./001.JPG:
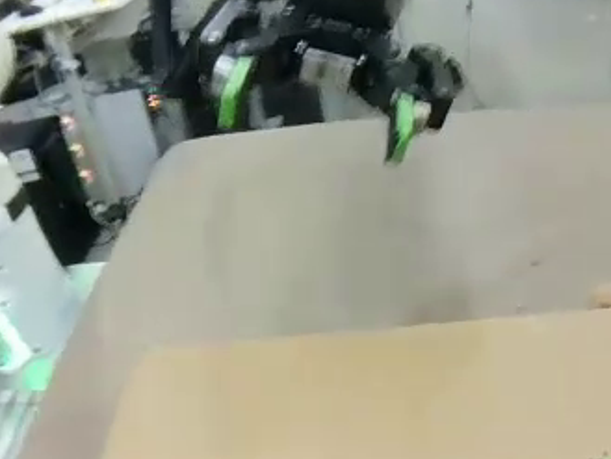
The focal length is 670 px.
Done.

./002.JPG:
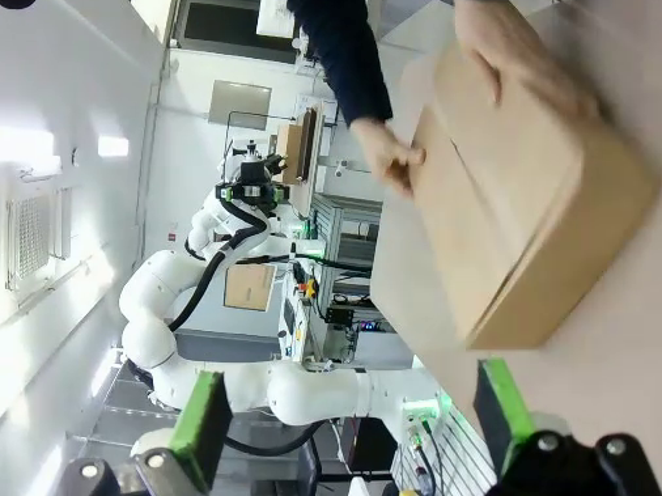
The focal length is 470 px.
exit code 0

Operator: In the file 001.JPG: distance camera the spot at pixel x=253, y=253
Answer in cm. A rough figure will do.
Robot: 64cm.
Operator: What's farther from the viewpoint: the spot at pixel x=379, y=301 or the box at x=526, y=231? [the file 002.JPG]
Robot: The spot at pixel x=379, y=301.
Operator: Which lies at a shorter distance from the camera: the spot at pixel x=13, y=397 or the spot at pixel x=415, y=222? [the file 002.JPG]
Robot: The spot at pixel x=415, y=222.
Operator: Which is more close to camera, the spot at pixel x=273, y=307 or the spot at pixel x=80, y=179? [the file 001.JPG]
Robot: The spot at pixel x=273, y=307.
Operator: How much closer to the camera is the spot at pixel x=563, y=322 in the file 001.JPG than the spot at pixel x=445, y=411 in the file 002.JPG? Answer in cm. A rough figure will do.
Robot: 62cm.
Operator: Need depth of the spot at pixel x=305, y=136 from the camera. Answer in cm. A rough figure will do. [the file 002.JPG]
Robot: 222cm.
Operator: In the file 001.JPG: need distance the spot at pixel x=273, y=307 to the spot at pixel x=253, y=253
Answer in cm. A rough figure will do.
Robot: 9cm.
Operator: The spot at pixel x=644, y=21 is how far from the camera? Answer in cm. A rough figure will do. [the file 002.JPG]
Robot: 36cm.
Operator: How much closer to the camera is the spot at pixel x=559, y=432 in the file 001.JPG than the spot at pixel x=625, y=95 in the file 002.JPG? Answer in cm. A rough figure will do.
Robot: 10cm.
